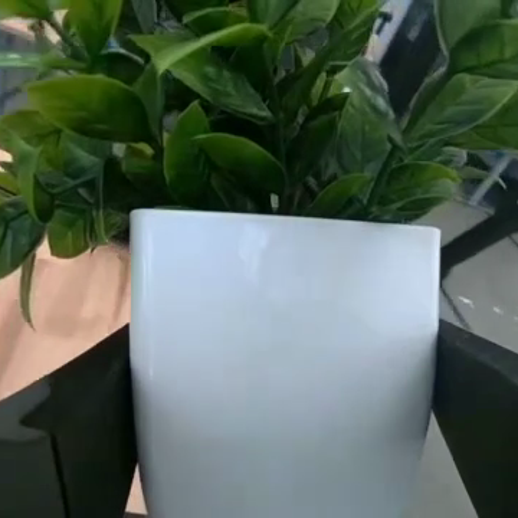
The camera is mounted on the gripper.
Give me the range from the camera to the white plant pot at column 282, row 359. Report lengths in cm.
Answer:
8.1 centimeters.
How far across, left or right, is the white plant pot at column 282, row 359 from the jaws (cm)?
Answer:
Left 0.4 centimeters.
